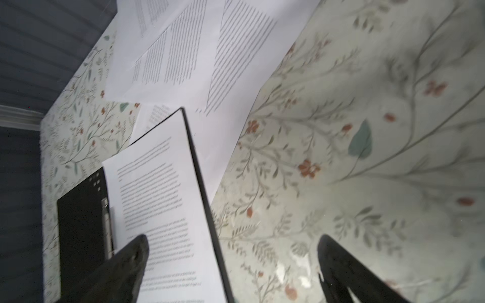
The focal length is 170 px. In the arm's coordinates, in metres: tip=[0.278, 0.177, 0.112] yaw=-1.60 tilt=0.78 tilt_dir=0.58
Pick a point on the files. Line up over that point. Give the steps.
Files: at (162, 204)
Going straight down, the gripper lands at: (278, 210)
Offset right in the picture ~ -0.178 m
Offset up in the picture ~ -0.007 m (measured parallel to the ground, though from here the point appears above the landing spot)
Picture right, in the arm's axes = (cos(yaw), sin(yaw)) = (cos(-1.60), sin(-1.60)) = (-0.029, -1.000)
Picture up, in the arm's axes = (-sin(yaw), cos(yaw)) = (1.000, -0.029)
Move = offset right * picture right + offset up * picture up = -0.178 * (-0.029, -1.000) + (-0.007) * (1.000, -0.029) = (-0.002, 0.178) m
Target = tip + move = (0.278, 0.177) + (-0.002, 0.178) = (0.276, 0.355) m
Length of the move = sqrt((-0.002)**2 + 0.178**2) = 0.178 m
Lined up already (within 0.02 m)? 0.178 >= 0.02, so no
